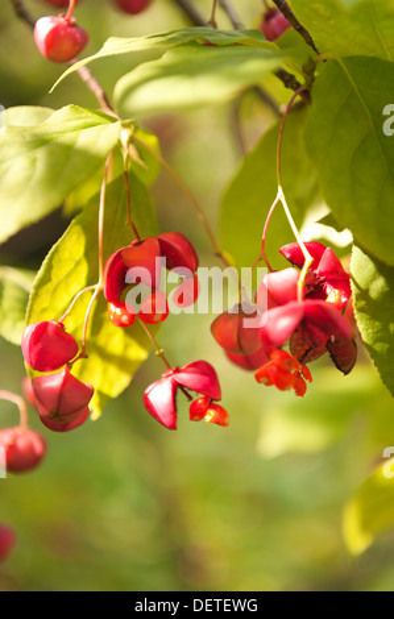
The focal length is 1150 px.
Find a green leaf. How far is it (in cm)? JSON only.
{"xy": [82, 274], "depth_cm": 25.1}
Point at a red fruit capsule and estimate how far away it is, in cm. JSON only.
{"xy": [61, 397], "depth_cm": 23.1}
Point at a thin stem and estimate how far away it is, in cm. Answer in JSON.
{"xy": [102, 261], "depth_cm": 24.0}
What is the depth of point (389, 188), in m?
0.22
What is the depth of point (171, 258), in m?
0.23
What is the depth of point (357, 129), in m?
0.22
